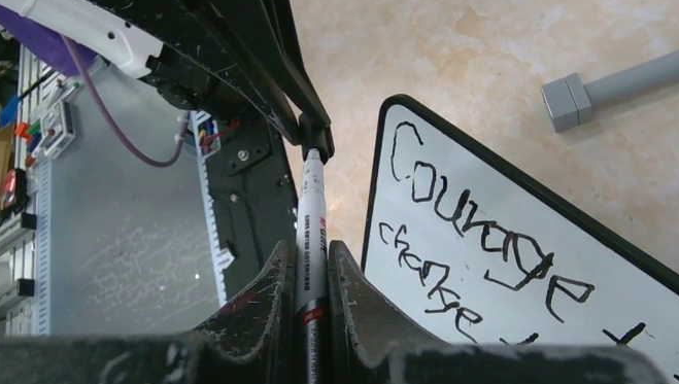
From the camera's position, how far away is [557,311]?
0.757ft

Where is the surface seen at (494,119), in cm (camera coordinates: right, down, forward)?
(14.3, -6.7, 41.5)

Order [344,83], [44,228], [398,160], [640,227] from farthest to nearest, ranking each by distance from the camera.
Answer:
[44,228], [344,83], [640,227], [398,160]

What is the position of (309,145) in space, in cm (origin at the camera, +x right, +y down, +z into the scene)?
(-1.3, -2.0, 19.0)

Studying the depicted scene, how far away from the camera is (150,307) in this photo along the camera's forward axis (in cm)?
56.9

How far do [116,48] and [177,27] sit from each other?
34.2cm

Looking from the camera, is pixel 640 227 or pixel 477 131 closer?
pixel 640 227

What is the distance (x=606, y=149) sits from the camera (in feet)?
1.193

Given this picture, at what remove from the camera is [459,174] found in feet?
0.819

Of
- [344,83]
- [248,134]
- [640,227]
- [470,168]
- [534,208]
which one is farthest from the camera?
[248,134]

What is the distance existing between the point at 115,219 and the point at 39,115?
1.206 ft

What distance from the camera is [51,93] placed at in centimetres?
85.6

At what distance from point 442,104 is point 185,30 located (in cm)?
33.5

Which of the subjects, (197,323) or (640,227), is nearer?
(640,227)

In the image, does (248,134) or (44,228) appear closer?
(248,134)

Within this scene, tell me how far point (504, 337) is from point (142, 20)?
10.09 inches

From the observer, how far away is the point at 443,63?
17.95 inches

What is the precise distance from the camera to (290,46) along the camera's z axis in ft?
0.645

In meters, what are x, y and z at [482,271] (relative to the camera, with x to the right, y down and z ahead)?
(0.085, 0.047, 0.266)

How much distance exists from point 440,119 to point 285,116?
0.098m

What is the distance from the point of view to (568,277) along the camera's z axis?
21.6 centimetres

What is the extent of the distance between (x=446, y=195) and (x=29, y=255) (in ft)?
2.540

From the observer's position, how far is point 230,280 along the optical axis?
51.7 cm
